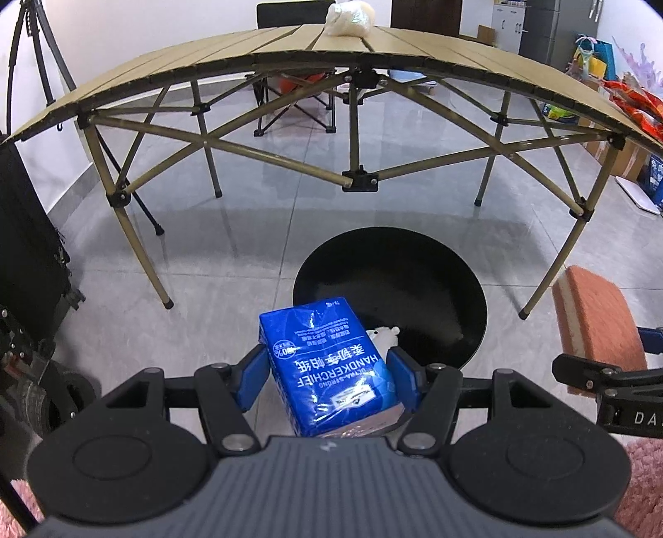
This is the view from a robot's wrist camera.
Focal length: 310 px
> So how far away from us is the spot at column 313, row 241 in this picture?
Roughly 0.769 meters.
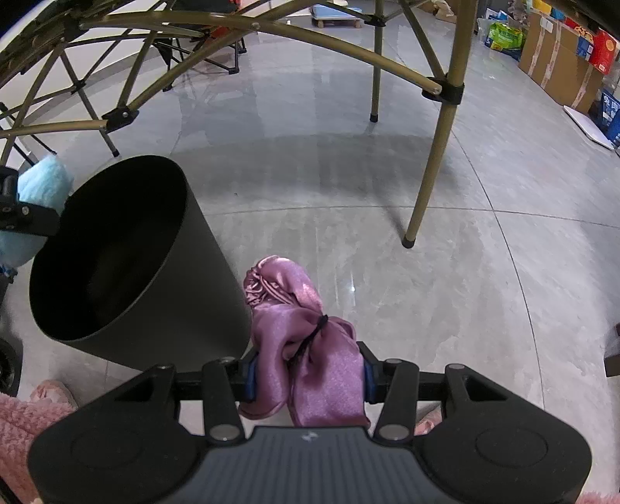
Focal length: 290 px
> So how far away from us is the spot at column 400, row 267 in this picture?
Roughly 0.491 meters.
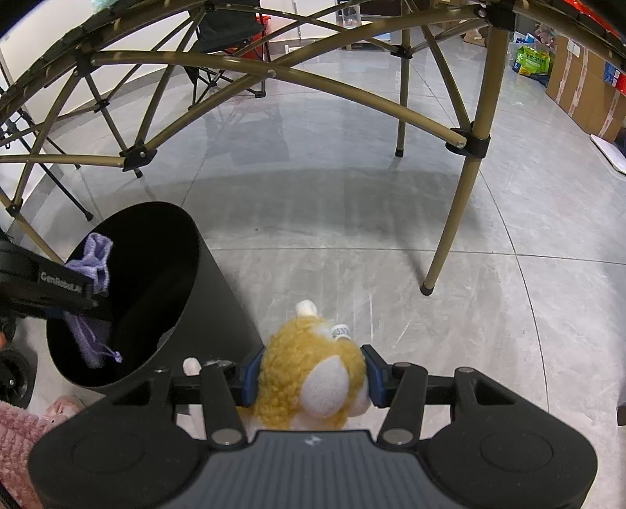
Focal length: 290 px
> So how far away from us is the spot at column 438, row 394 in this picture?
Roughly 0.085 meters.
